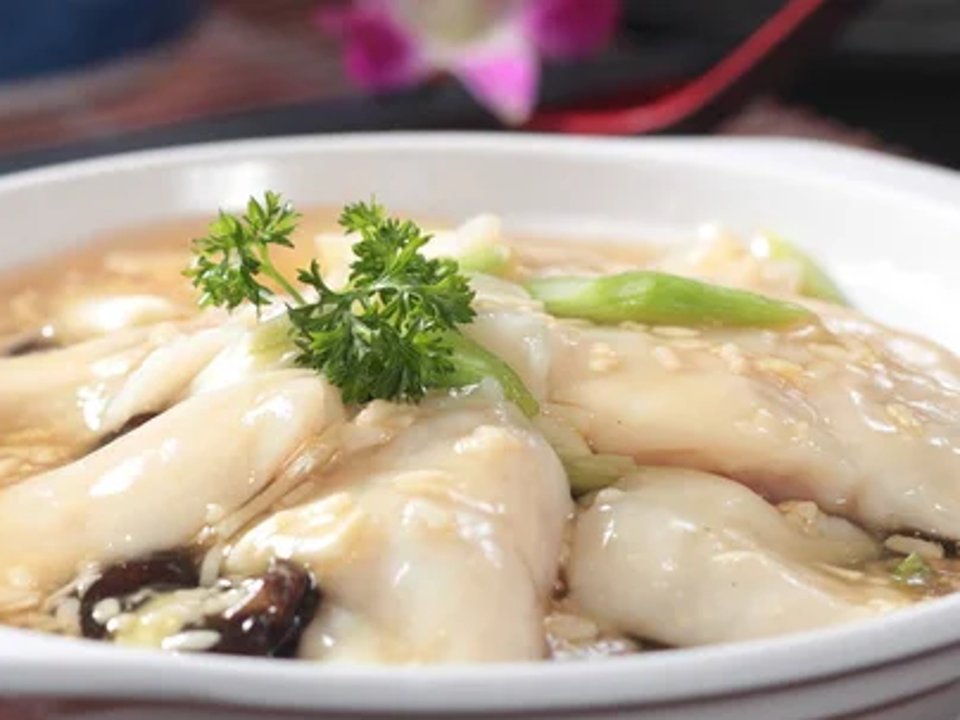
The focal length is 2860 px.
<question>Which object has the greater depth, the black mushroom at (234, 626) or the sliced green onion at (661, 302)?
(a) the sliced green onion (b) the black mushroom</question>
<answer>a</answer>
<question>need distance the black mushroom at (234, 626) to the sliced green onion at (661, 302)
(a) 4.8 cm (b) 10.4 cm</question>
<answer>b</answer>
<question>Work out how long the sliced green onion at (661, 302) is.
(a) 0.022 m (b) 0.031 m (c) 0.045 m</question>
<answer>c</answer>
